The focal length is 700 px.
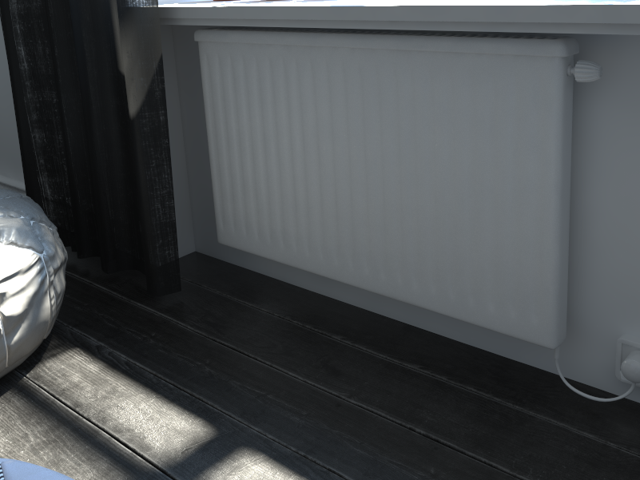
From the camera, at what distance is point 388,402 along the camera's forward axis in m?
1.45

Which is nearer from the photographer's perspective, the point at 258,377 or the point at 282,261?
the point at 258,377

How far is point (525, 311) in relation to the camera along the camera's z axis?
54.7 inches

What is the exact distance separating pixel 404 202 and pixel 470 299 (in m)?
0.24

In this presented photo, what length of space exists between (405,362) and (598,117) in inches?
26.5

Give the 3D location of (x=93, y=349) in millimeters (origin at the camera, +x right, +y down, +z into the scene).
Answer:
(-530, 252, 1729)

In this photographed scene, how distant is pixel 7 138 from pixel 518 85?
6.89 feet

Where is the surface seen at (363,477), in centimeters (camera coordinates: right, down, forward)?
(7, 40, 127)

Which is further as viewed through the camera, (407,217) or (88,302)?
(88,302)

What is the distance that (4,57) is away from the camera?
2497 millimetres

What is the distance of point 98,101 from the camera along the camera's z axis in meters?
1.88

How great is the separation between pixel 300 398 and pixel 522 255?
53 centimetres

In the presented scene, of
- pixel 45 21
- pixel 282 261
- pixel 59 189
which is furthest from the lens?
pixel 59 189

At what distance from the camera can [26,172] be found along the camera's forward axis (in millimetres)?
2190

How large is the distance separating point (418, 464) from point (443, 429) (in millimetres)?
107

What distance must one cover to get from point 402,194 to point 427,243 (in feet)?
0.38

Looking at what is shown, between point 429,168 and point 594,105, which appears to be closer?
point 594,105

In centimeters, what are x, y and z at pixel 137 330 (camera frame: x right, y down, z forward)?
(-45, 22, 180)

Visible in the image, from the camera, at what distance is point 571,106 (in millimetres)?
1231

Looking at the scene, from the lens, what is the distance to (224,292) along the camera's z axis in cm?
197

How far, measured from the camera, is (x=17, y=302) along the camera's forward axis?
154cm

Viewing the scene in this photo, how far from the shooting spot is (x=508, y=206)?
1338 millimetres

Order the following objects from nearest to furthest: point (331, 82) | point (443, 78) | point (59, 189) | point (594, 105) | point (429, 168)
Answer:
point (594, 105) → point (443, 78) → point (429, 168) → point (331, 82) → point (59, 189)
